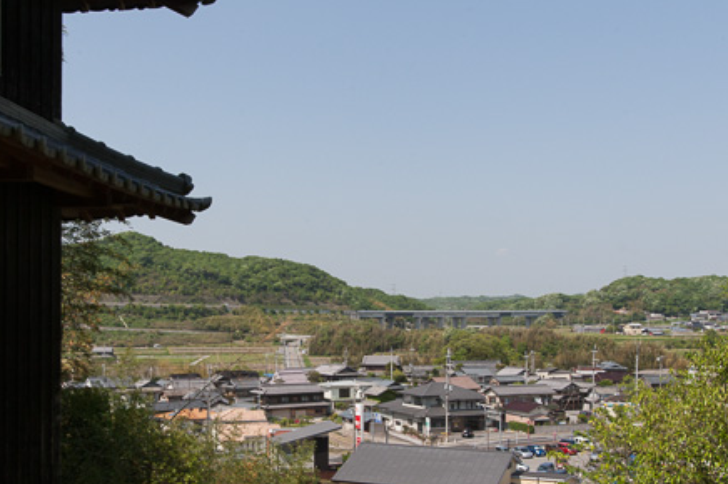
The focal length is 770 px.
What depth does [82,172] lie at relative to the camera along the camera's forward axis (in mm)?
4202

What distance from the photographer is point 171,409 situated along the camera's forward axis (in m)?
43.9

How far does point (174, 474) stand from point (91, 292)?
585cm

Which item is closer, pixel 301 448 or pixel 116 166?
pixel 116 166

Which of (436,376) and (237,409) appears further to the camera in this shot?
(436,376)

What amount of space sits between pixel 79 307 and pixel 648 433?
466 inches

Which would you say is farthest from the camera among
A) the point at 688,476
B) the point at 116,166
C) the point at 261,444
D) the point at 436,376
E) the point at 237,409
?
the point at 436,376

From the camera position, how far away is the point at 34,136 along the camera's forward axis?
145 inches

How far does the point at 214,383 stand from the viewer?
191 feet

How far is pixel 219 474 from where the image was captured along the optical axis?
1268cm

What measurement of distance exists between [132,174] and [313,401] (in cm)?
5410

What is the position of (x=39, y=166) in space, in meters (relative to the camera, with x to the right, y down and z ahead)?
(-1.80, -0.42, 4.24)

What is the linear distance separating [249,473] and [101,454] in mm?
2425

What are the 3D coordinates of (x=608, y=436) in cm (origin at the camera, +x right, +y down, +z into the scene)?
(292, 235, 931)

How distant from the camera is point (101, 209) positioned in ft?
20.2

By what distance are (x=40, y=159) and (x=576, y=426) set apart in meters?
58.0

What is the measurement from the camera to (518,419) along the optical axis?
197 feet

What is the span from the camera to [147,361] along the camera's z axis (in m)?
74.0

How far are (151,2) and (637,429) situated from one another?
6936 mm

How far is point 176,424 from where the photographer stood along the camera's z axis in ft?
47.9

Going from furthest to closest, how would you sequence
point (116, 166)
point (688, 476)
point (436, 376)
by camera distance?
point (436, 376) → point (688, 476) → point (116, 166)

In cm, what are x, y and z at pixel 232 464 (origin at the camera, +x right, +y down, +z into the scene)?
(-227, 384, 1302)

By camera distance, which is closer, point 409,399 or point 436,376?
point 409,399
